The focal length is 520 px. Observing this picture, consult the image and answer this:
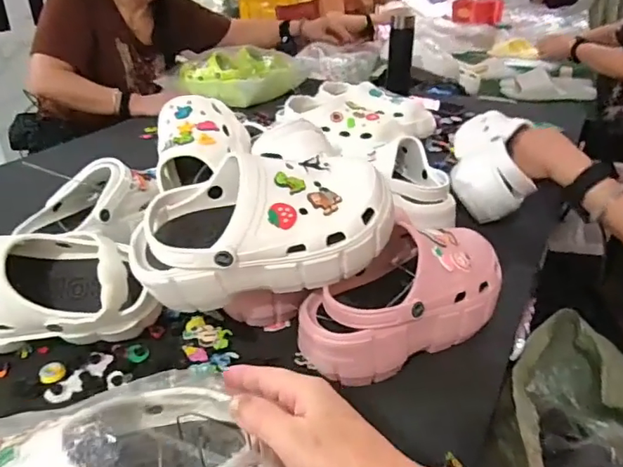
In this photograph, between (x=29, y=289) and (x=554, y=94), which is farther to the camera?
(x=554, y=94)

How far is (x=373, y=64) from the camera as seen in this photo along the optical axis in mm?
1960

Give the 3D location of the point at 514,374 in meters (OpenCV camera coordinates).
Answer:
(0.221, 0.153, 0.571)

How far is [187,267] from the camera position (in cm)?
45.1

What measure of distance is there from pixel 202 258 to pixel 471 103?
1.585 m

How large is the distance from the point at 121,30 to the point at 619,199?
4.094ft

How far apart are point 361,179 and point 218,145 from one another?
0.250 metres

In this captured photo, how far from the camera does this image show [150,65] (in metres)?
1.498

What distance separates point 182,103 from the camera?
696 mm

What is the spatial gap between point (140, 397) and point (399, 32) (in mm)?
1267

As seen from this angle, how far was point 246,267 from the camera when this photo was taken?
46.2cm

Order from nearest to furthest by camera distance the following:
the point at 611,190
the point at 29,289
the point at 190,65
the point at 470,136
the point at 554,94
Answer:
the point at 29,289 < the point at 611,190 < the point at 470,136 < the point at 190,65 < the point at 554,94

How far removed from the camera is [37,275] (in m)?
0.508

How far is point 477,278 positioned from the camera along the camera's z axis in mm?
546

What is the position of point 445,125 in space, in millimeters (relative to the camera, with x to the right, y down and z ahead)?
(307, -247, 1195)

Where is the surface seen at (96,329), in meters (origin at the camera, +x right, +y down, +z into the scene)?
(-0.213, 0.095, 0.503)

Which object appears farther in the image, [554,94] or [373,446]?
[554,94]

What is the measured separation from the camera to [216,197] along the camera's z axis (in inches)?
20.08

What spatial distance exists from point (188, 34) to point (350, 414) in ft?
4.828

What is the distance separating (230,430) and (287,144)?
335 mm

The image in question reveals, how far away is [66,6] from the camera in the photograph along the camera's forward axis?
4.006ft

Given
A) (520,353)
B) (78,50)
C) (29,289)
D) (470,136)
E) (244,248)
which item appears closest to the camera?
(244,248)

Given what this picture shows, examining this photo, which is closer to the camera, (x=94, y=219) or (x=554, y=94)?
(x=94, y=219)
